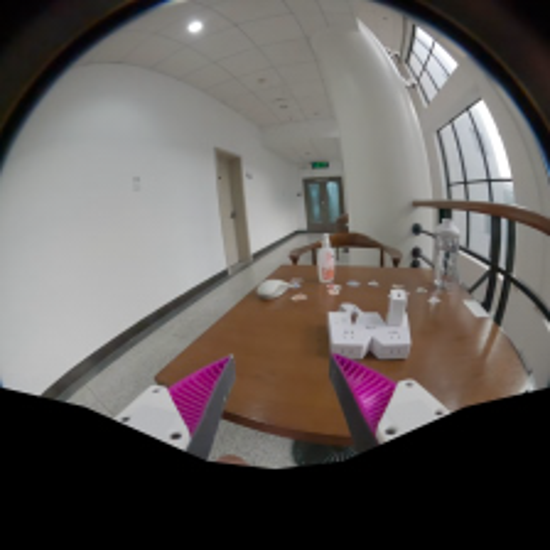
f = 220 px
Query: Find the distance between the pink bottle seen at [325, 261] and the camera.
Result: 636 mm.
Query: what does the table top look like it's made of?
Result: Brown wood
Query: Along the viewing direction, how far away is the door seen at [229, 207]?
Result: 3790 mm.
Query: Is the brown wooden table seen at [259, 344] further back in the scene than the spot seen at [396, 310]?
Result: Yes.
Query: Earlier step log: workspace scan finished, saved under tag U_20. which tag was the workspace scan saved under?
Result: The workspace scan was saved under tag U_20.
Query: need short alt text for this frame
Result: Open gripper facing a cluttered table in a hallway
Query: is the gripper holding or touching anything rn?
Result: No, the jaws are open and empty.
